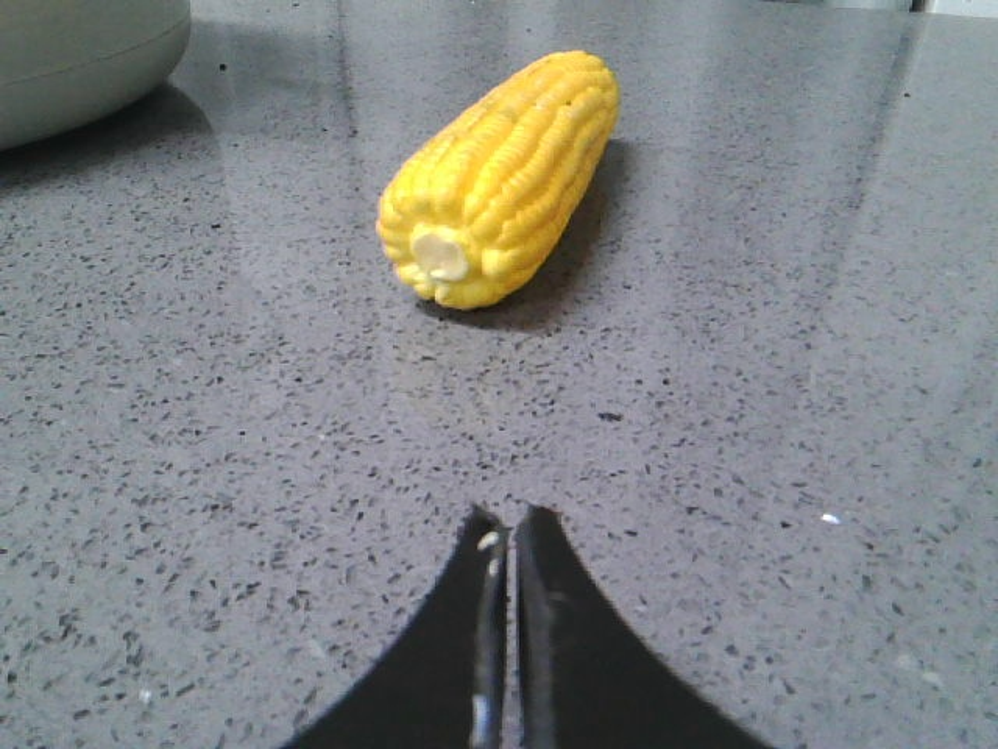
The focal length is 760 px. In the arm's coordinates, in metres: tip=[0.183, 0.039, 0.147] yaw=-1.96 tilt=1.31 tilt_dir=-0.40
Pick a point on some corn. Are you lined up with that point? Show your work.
Corn: pixel (499, 175)
Where the gripper would land if lowered vertically: (505, 700)
Gap right in the image ≈ 0.000 m
Gap up in the image ≈ 0.130 m
Image right, in the arm's axes = (cos(yaw), sin(yaw)) = (cos(-1.96), sin(-1.96)) = (-0.379, -0.925)
Image up, in the arm's axes = (-sin(yaw), cos(yaw)) = (0.925, -0.379)
Move = gap right · image right + gap up · image up = 0.000 · (-0.379, -0.925) + 0.130 · (0.925, -0.379) = (0.120, -0.049) m
New position = tip + move = (0.183, 0.039) + (0.120, -0.049) = (0.303, -0.010) m
Distance to move = √(0.120² + (-0.049)²) = 0.130 m
Lined up (within 0.02 m)? 0.130 ≥ 0.02, so no
